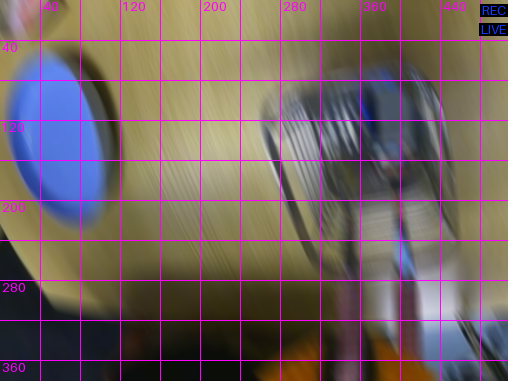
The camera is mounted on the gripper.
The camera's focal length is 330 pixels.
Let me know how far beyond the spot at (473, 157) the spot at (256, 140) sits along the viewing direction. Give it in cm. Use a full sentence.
Measured from the camera, the spot at (256, 140) sits behind the spot at (473, 157) by 6.2 centimetres.
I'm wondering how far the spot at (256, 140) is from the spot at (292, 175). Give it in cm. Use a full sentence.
The spot at (292, 175) and the spot at (256, 140) sit about 4.3 centimetres from each other.
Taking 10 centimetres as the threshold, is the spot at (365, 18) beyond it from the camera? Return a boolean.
True
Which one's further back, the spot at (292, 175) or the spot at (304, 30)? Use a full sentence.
Given the spot at (292, 175) and the spot at (304, 30), the farther one from the lens is the spot at (292, 175).
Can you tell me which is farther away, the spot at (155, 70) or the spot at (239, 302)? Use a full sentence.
Comparing the spot at (239, 302) and the spot at (155, 70), the more distant object is the spot at (239, 302).
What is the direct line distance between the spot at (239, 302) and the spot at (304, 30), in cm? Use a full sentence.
The segment joining the spot at (239, 302) and the spot at (304, 30) has a length of 32.6 centimetres.
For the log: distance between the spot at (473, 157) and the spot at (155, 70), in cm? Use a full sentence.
As the crow flies, the spot at (473, 157) to the spot at (155, 70) is 27.4 centimetres.
